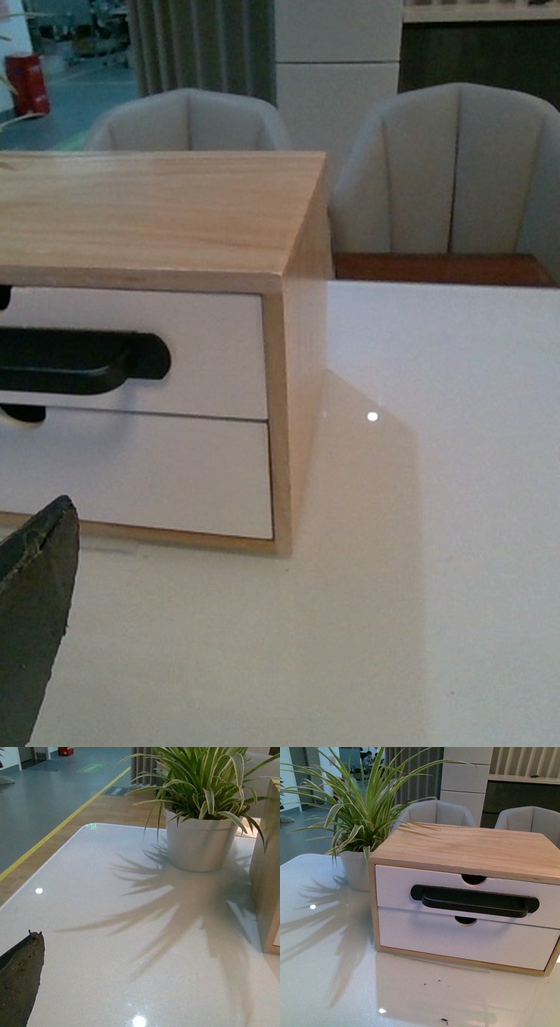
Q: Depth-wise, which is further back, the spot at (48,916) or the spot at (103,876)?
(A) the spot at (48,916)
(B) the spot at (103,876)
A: (B) the spot at (103,876)
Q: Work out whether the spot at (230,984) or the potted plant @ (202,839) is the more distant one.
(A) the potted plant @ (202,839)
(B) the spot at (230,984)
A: (A) the potted plant @ (202,839)
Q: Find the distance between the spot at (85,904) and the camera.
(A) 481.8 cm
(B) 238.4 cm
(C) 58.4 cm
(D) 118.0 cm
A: (C) 58.4 cm
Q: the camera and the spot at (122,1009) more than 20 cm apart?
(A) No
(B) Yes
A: (B) Yes
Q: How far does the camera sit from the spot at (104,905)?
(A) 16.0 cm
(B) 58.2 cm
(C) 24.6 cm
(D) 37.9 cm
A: (B) 58.2 cm
